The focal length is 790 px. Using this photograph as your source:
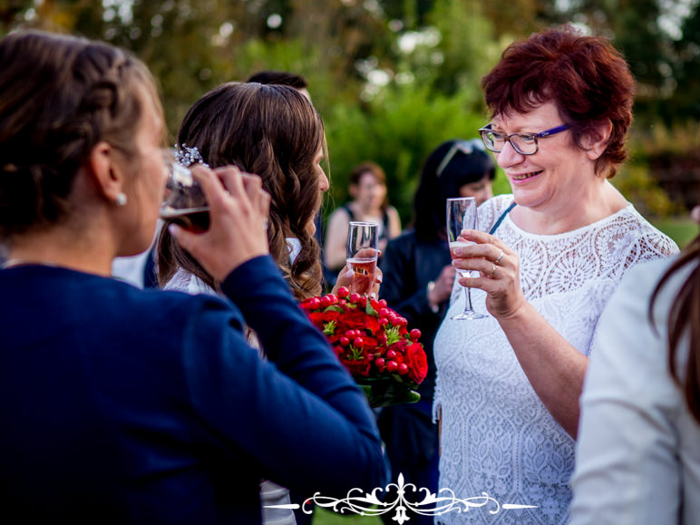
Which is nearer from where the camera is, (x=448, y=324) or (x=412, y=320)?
(x=448, y=324)

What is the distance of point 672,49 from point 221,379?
3871 cm

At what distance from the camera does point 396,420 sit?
489 cm

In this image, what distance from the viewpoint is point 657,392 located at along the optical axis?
1341mm

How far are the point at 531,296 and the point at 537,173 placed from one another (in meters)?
0.45

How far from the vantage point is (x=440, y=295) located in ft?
15.3

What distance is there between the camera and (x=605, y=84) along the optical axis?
2.81 meters

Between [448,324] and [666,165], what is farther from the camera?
[666,165]

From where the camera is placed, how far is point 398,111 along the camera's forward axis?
1392cm

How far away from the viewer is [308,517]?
3844 millimetres

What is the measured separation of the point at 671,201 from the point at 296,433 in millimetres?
25702

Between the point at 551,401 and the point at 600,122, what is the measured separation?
3.48 ft

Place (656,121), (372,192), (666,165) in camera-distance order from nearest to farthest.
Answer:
(372,192), (666,165), (656,121)

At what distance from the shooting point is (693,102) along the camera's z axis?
3277 cm

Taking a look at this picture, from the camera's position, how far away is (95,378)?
4.51ft

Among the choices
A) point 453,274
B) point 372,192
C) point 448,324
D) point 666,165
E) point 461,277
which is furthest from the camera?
point 666,165

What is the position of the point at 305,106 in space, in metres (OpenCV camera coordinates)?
(-0.15, -0.52, 2.68)

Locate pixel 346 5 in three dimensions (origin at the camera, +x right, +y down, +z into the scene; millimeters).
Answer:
(-100, -9243, 28649)

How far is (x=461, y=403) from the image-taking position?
9.45 feet

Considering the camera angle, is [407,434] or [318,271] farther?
[407,434]

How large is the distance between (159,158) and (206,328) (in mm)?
383

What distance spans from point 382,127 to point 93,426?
12922 mm

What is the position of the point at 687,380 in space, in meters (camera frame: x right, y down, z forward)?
(0.57, 0.20, 1.31)
